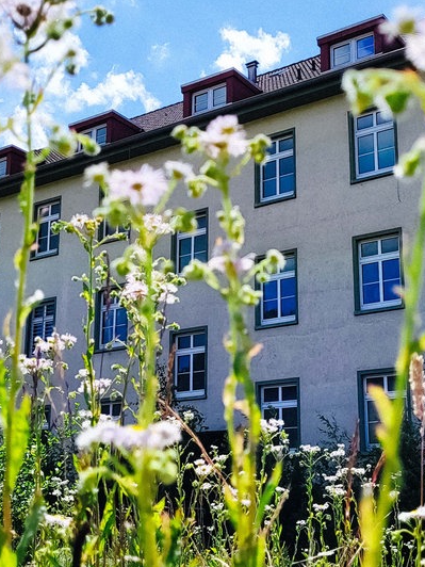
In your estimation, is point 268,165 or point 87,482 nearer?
point 87,482

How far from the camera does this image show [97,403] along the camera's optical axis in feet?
8.99

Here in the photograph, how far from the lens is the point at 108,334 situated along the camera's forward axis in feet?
61.7

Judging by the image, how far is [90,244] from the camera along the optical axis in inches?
127

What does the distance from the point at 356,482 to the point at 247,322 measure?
6179mm

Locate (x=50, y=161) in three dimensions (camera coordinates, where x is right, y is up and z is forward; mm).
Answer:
(-4889, 3683, 24099)

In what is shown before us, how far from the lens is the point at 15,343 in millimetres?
1172

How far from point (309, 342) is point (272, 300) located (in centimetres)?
145

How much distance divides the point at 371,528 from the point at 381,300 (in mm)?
14287

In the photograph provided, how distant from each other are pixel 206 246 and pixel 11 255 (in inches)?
235

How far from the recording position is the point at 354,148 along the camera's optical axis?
15.8 metres

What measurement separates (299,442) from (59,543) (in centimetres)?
1186

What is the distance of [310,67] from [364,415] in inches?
407

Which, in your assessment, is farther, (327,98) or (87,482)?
(327,98)

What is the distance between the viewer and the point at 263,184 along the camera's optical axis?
56.2ft

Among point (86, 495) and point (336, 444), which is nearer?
point (86, 495)

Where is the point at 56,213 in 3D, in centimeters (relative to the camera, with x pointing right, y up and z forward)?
(-411, 184, 2108)

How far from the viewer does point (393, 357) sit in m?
14.3

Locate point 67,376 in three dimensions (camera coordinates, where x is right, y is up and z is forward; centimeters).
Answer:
(-338, -217, 1864)

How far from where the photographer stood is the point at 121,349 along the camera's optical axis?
57.3ft

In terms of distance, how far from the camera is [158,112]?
82.5ft

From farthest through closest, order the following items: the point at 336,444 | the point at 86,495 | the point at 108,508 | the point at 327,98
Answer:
the point at 327,98 → the point at 336,444 → the point at 108,508 → the point at 86,495

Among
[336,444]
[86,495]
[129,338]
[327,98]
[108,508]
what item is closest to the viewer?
[86,495]
